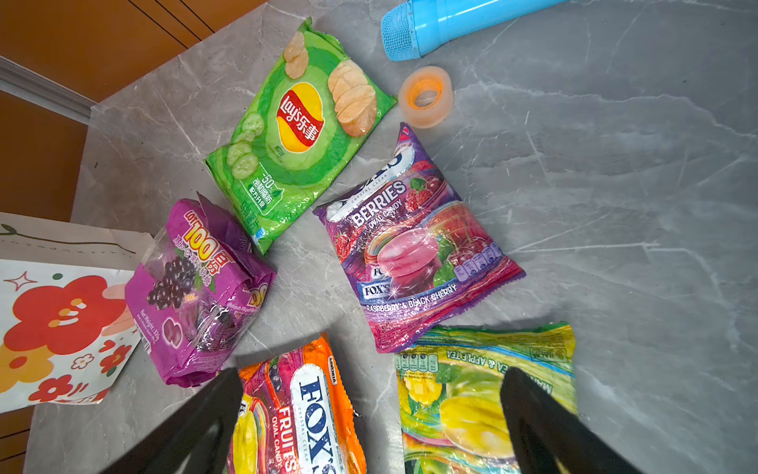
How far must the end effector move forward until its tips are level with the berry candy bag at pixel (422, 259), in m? 0.125 meters in the pointing direction.
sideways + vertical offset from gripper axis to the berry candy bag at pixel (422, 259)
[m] The alignment correction needed for the berry candy bag at pixel (422, 259) in gripper coordinates is 0.046 meters to the right and 0.033 meters down.
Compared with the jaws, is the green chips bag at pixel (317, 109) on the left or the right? The answer is left.
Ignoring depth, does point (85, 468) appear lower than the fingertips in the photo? Yes.
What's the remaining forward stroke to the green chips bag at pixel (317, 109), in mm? 267 millimeters ahead.
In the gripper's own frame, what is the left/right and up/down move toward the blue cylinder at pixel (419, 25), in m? The in-plane displacement from the gripper axis to the blue cylinder at pixel (419, 25) amounts to 0.050 meters to the right and 0.135 meters up.
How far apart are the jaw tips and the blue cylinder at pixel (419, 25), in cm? The blue cylinder at pixel (419, 25) is 27.8 centimeters away.
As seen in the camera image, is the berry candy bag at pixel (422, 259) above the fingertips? Yes.
